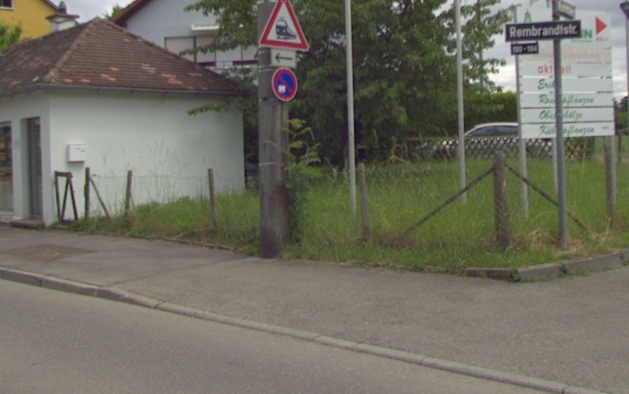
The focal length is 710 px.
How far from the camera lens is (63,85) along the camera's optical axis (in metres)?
13.1

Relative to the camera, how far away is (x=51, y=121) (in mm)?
13232

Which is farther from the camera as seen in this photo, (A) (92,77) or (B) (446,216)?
(A) (92,77)

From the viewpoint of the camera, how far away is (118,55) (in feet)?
50.1

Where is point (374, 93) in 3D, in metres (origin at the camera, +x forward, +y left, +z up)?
(14.45, -1.23, 2.07)

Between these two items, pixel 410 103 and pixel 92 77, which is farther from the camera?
pixel 410 103

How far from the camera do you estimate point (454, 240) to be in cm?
813

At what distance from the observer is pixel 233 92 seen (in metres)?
16.2

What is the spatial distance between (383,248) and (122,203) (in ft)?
24.9

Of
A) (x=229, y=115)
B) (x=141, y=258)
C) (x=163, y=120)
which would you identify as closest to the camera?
(x=141, y=258)

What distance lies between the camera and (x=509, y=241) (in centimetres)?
775

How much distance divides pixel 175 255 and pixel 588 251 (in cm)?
521

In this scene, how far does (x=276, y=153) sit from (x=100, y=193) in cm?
940

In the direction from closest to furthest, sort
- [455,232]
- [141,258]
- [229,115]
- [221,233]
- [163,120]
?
1. [455,232]
2. [141,258]
3. [221,233]
4. [163,120]
5. [229,115]

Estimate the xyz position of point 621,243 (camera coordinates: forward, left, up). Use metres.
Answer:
(7.86, -3.33, -0.48)

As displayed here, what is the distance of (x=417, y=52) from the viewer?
15.8 m

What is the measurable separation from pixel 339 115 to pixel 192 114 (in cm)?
318

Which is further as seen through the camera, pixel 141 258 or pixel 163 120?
pixel 163 120

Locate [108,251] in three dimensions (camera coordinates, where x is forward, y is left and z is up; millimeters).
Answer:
(10087, 2962, -765)

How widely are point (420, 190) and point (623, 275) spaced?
22.3ft

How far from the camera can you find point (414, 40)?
50.6 ft

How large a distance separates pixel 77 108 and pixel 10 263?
15.9ft

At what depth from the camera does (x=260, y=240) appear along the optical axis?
32.0 ft
